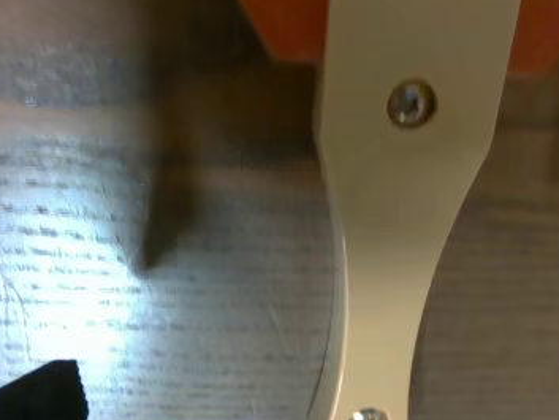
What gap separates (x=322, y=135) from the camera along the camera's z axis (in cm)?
9.4

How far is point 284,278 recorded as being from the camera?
0.123 meters

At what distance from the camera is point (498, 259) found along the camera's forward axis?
0.124 metres

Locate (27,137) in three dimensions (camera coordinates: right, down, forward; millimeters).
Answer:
(-51, -15, 109)

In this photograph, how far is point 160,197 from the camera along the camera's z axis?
0.115m

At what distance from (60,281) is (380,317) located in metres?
0.073

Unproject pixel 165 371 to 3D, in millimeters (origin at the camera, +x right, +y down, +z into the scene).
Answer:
(-28, 41, 131)

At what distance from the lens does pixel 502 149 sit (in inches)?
4.48

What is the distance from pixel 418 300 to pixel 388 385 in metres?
0.023

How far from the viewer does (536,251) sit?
0.123m

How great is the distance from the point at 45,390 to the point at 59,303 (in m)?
0.039

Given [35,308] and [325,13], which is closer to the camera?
[325,13]

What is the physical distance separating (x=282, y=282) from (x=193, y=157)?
0.119ft

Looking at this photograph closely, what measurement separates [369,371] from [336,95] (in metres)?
0.063

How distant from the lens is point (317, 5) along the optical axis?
0.289 ft

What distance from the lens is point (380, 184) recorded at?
98mm

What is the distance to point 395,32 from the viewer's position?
88mm

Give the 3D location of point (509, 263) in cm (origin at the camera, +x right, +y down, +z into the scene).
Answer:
(5.8, 1.4, 12.4)

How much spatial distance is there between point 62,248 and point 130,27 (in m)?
0.050

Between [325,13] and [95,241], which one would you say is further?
[95,241]

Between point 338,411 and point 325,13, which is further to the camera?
point 338,411
